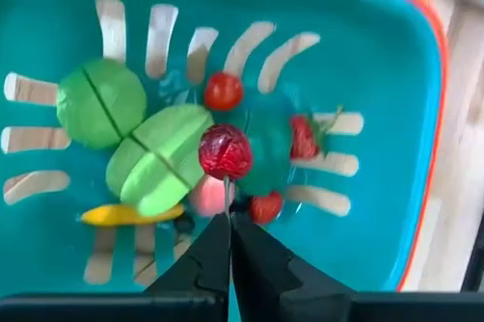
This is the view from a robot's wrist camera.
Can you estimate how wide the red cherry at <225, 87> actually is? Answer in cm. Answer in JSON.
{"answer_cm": 2.4}
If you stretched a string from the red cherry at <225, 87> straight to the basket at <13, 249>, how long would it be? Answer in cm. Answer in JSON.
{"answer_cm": 15.0}
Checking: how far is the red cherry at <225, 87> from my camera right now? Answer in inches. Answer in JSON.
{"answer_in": 7.9}
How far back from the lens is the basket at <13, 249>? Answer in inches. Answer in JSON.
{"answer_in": 6.1}
